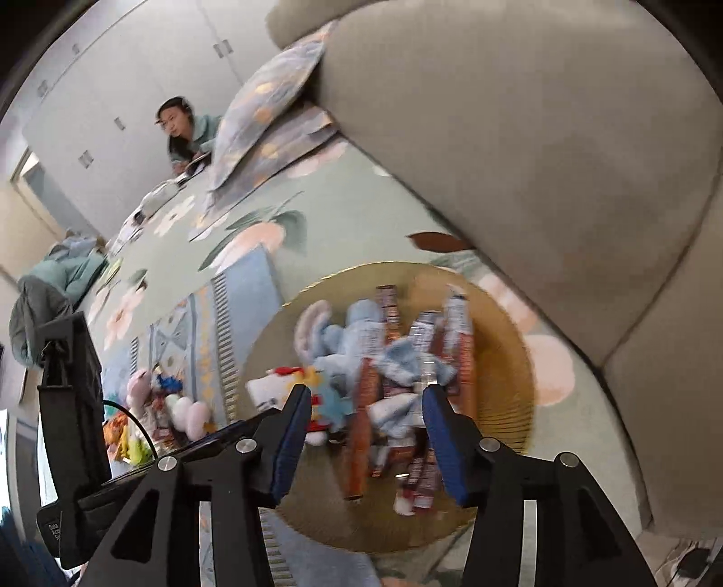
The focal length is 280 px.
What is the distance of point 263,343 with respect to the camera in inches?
11.28

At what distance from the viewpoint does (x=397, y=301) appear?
0.304m

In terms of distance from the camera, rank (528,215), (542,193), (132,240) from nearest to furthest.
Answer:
(542,193) < (528,215) < (132,240)

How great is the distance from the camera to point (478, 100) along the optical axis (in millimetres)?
190

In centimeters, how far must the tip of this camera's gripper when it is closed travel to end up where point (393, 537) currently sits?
14.0

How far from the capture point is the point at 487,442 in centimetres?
7.7

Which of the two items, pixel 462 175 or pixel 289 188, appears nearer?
pixel 462 175

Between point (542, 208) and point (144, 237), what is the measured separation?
1180 millimetres

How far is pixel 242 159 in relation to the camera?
1.895 feet

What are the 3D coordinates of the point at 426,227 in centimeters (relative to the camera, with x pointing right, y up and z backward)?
(9.1, 13.2, -38.2)

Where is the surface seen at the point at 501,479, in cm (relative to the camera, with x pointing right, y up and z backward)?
(3.8, -4.4, -6.0)

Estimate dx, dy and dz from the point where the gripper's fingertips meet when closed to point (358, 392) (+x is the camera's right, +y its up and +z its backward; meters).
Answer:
(-0.006, -0.028, -0.110)

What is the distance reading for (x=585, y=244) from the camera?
172mm

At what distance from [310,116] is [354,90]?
23.5 cm

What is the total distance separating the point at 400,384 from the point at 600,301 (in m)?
0.198

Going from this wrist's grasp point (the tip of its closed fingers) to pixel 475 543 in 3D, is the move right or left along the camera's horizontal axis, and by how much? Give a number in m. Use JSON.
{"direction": "right", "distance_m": 0.024}

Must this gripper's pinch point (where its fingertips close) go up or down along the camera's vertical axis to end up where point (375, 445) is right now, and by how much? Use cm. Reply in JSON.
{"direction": "down", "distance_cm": 7.4}

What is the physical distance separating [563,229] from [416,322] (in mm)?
173

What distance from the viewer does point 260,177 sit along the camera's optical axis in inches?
24.32

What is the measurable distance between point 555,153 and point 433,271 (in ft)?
0.558

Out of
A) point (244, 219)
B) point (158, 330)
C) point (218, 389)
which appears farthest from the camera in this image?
point (244, 219)

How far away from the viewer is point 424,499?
190 millimetres

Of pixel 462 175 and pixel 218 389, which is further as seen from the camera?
pixel 218 389

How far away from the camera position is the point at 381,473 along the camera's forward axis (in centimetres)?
22.5

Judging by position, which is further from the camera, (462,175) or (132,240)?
(132,240)

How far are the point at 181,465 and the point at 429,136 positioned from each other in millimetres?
384

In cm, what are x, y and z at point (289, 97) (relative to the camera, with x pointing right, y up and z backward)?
(-18.2, 54.4, -51.0)
